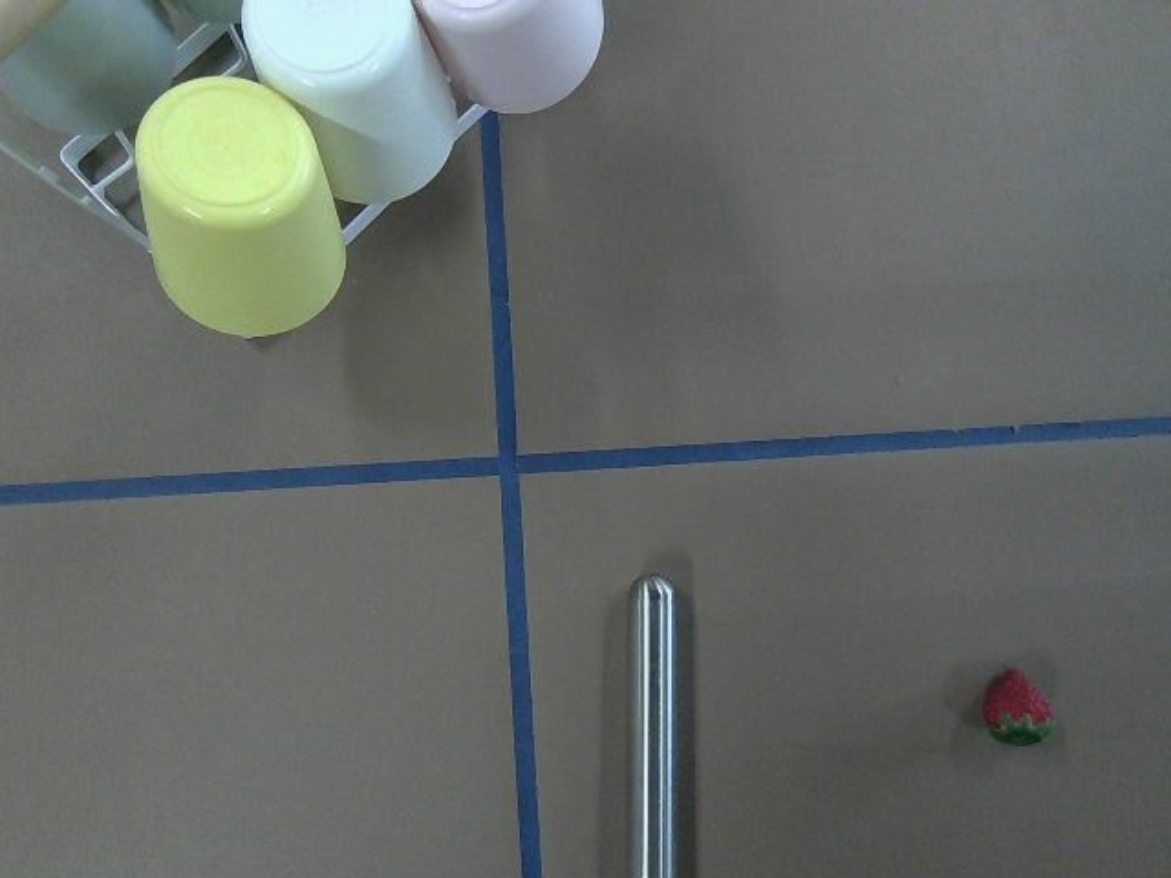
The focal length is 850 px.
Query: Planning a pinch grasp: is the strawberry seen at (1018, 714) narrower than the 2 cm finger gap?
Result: no
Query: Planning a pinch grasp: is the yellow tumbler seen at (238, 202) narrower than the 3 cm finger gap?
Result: no
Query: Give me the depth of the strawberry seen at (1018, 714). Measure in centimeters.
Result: 40.8 cm, roughly.
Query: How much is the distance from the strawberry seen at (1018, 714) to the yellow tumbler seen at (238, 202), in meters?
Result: About 0.405 m, straight-line.
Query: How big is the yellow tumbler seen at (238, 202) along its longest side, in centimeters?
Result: Roughly 9.7 cm at its longest.
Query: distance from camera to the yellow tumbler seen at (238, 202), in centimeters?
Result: 28.2 cm, roughly.
